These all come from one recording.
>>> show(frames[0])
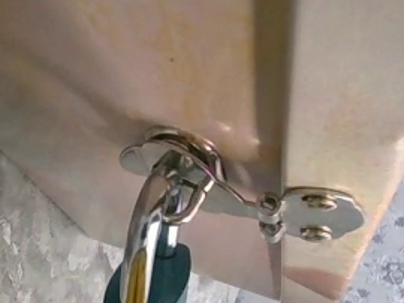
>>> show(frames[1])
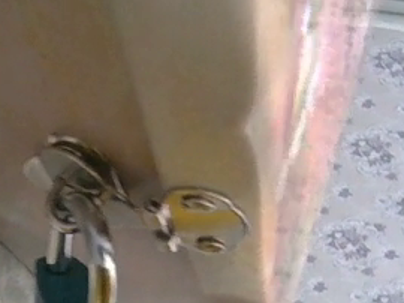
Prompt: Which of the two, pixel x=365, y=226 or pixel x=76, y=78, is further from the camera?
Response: pixel x=365, y=226

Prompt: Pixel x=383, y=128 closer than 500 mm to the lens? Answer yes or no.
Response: no

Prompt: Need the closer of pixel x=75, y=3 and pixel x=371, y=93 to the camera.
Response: pixel x=75, y=3

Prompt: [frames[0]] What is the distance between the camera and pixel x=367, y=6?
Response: 51 mm

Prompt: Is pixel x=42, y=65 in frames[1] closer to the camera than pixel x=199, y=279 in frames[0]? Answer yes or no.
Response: yes

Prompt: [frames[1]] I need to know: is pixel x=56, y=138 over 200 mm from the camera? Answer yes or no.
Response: no

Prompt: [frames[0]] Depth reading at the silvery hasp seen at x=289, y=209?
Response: 88 mm

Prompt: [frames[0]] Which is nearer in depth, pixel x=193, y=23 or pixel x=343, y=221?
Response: pixel x=193, y=23

